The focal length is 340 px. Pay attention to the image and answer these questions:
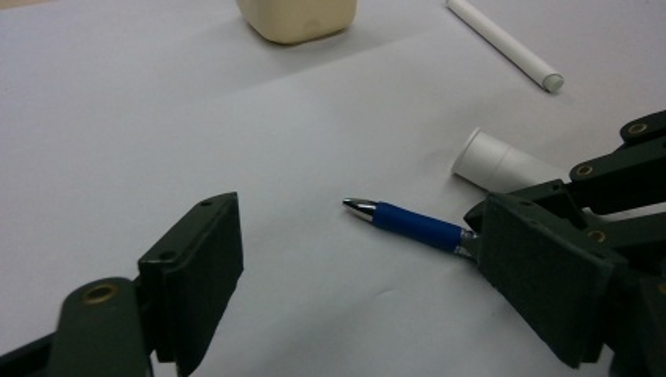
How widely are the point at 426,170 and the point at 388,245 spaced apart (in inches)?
2.11

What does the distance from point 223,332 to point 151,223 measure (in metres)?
0.07

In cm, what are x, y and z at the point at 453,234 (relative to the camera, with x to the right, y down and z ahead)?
(5.4, 2.1, 14.9)

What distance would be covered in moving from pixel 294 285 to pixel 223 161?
0.272 feet

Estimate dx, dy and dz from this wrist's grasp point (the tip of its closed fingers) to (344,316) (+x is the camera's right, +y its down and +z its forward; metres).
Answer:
(-0.005, 0.044, 0.020)

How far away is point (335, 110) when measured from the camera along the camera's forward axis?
0.22 metres

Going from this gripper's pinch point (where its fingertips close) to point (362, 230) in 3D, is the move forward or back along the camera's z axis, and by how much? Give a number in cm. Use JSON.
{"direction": "forward", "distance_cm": 4.6}

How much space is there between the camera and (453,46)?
0.27 metres

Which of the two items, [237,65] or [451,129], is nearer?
[451,129]

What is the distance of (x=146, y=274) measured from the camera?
0.07 meters

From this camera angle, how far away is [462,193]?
0.17 metres

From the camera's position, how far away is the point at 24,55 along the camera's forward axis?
0.815 ft

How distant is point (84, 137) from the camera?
0.638ft

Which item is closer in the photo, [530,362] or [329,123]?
[530,362]

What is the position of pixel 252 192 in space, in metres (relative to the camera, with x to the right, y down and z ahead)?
(-0.040, 0.002, 0.172)

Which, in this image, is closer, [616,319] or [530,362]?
[616,319]

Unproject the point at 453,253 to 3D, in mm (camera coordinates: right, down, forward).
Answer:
(55, 29, 152)

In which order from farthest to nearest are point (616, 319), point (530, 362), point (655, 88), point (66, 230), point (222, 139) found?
point (655, 88)
point (222, 139)
point (66, 230)
point (530, 362)
point (616, 319)

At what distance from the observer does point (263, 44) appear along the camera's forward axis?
0.876 ft

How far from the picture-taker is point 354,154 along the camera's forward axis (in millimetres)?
191

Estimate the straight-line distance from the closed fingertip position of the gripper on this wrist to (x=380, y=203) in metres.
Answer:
0.05

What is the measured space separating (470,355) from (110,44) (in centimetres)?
31.5

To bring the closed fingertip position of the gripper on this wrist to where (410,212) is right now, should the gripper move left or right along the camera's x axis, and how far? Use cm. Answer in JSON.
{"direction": "right", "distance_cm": 2.6}

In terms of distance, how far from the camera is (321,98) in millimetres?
224

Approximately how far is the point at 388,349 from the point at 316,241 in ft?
0.18

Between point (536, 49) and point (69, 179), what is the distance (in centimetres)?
33.5

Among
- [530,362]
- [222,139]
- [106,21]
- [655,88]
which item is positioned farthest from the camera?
[106,21]
